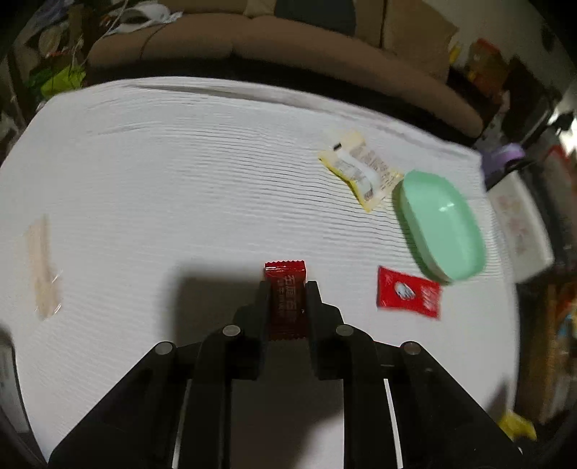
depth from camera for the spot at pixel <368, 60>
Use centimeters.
59.4 cm
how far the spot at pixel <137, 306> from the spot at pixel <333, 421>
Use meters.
0.153 m
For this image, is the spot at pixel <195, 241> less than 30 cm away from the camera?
yes
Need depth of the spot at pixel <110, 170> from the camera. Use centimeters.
15.4 cm
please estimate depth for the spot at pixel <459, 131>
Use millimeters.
797 mm
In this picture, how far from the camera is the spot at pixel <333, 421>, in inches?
4.3 in
